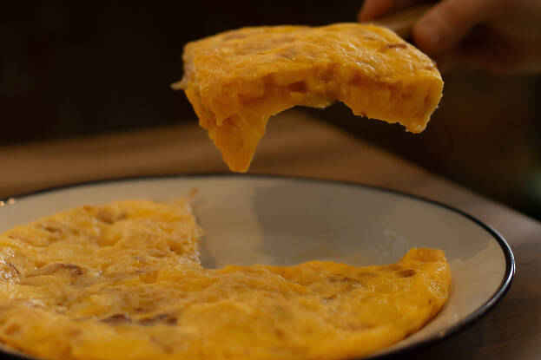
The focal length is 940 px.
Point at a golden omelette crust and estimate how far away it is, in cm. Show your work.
Location: (305, 78)
Opposite edges: (174, 86), (438, 70)
Apparent size = √((438 - 174)² + (86 - 70)²) = 264 px
True size ≈ 10.0 cm
Depth = focal length × true size / apparent size = 940 × 10.0 / 264 = 35.6 cm
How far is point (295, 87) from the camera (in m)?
0.359
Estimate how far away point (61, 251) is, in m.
0.368
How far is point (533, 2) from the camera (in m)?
0.470
